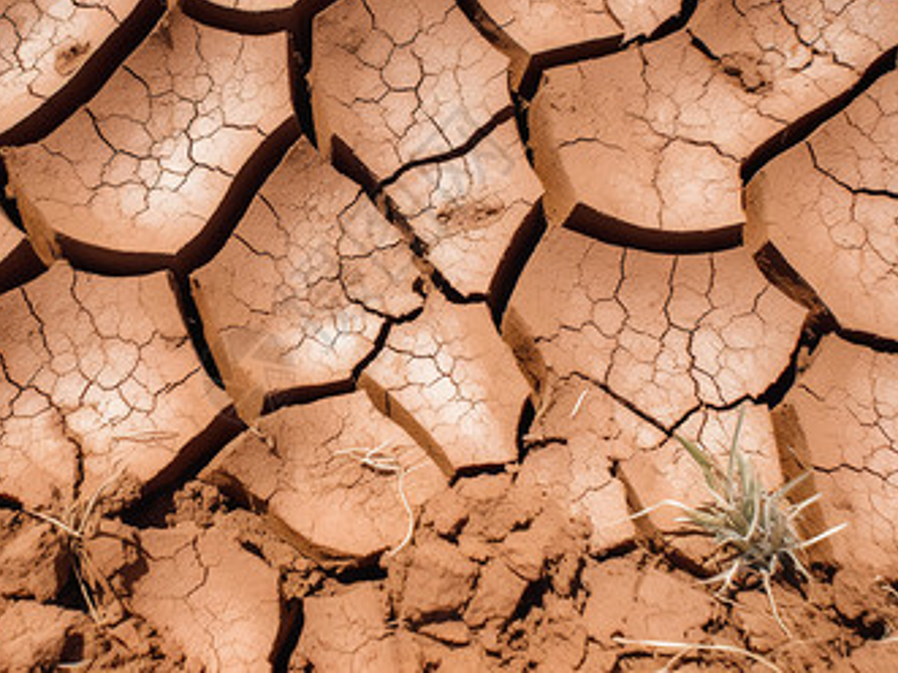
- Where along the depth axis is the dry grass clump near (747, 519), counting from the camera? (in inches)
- 19.9 in
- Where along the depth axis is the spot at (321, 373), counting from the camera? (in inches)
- 22.5 in
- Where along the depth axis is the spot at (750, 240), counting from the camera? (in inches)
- 23.4 in
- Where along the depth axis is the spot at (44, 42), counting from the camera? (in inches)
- 25.0 in
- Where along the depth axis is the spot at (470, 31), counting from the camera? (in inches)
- 25.4 in
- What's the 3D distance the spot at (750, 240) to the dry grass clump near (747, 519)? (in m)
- 0.191 m
